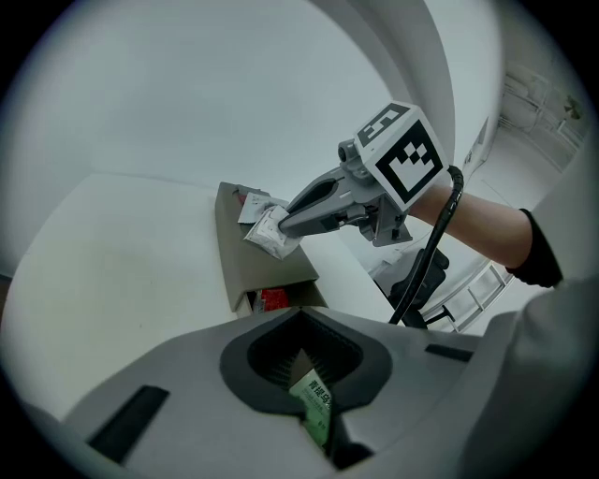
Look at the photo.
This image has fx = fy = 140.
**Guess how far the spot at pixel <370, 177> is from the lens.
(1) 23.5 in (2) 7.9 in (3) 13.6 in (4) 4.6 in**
(4) 4.6 in

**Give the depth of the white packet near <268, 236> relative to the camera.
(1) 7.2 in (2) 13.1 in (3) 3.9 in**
(1) 7.2 in

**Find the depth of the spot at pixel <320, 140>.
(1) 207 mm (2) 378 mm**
(2) 378 mm

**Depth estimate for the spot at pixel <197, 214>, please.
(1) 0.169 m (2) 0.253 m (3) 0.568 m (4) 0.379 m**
(2) 0.253 m

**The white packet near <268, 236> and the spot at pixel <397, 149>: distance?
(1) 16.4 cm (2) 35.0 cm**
(1) 16.4 cm

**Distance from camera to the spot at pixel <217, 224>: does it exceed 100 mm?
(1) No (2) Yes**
(2) Yes

